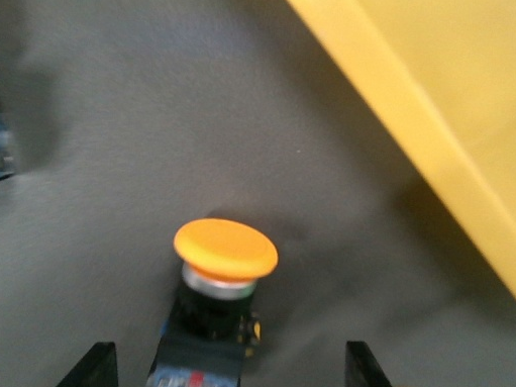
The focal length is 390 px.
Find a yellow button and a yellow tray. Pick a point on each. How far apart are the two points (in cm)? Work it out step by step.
Yellow button: at (224, 251), depth ≈ 14.4 cm
Yellow tray: at (458, 59), depth ≈ 14.7 cm
Difference in the image plane ≈ 11.5 cm
Depth difference = 14.7 - 14.4 = 0.3 cm
Straight-line distance = √(difference in the image plane² + depth difference²) = √(11.5² + 0.3²) = 11.5 cm
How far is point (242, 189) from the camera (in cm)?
16.1
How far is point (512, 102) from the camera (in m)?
0.153
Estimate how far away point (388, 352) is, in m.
0.186
